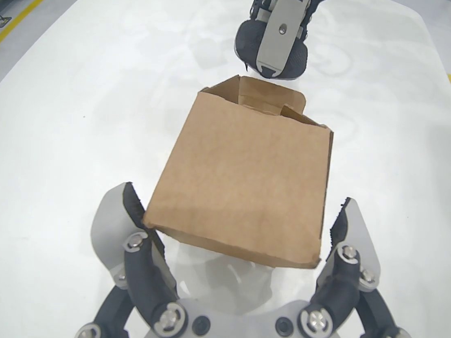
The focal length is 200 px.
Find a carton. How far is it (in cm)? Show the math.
Location: (247, 162)
Edge pixels: (173, 148), (326, 190)
Apparent size = sqrt((326 - 173)^2 + (190 - 148)^2) = 159 px
Real size ≈ 8.0 cm
Depth = focal length * real size / apparent size = 200 * 8.0 / 159 = 10.1 cm
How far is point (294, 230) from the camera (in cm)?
8.7
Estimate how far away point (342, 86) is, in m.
0.24
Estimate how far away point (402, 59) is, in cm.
28.7
